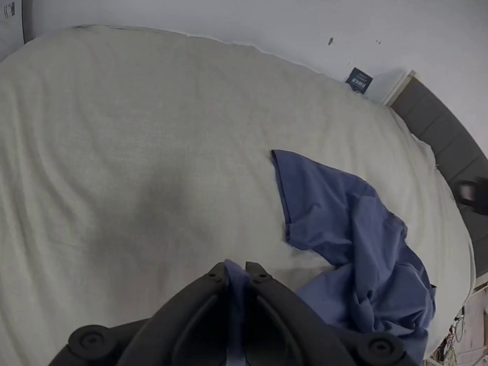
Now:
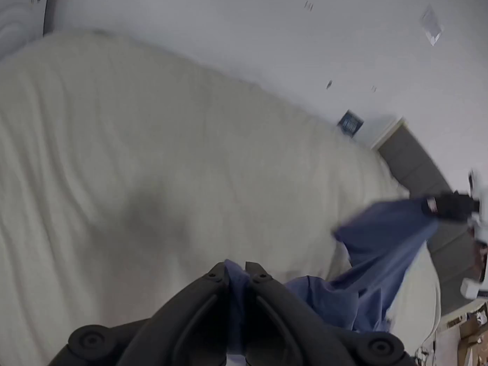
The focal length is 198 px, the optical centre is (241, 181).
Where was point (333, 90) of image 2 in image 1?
[335, 46]
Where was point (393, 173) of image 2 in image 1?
[410, 129]
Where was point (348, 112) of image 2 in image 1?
[355, 69]
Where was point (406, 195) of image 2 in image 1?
[429, 151]
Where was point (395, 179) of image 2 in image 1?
[414, 135]
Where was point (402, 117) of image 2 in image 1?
[411, 70]
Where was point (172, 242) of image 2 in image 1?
[172, 225]
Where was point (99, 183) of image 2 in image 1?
[82, 169]
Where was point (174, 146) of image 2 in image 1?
[166, 116]
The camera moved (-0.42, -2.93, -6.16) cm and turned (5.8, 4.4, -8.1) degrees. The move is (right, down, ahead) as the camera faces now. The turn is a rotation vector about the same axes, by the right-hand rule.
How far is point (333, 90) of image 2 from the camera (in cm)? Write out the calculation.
In image 1: (335, 46)
Lens distortion: too large to triangulate
Depth ≈ 96.3 cm
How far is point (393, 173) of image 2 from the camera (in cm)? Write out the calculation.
In image 1: (410, 129)
Lens distortion: too large to triangulate
Depth ≈ 98.8 cm
